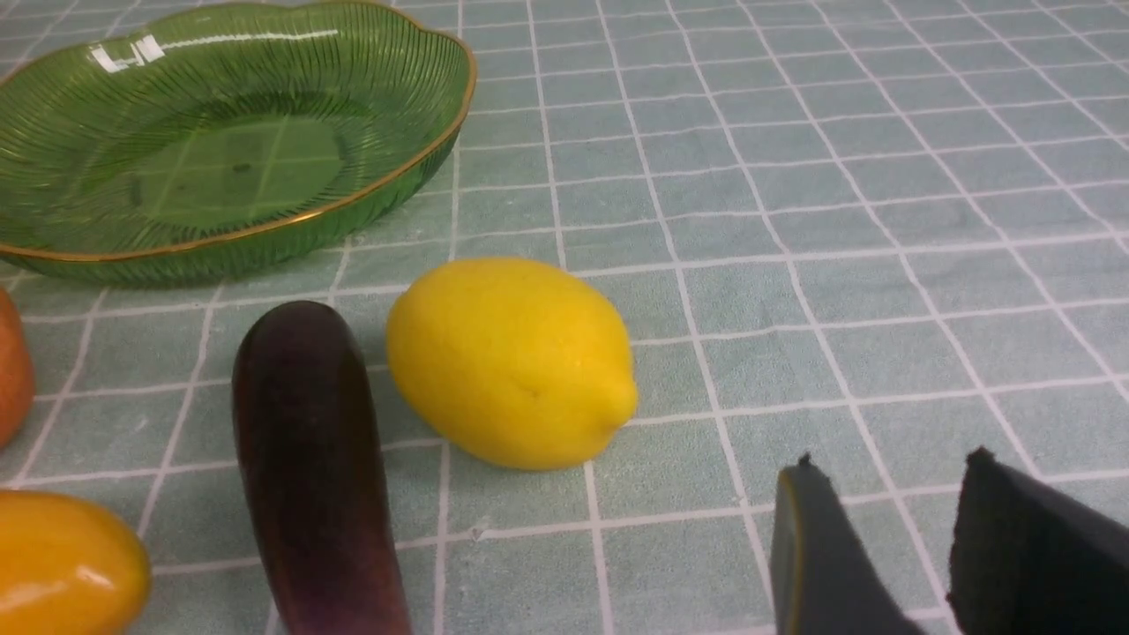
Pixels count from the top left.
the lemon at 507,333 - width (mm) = 80
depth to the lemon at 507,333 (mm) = 237
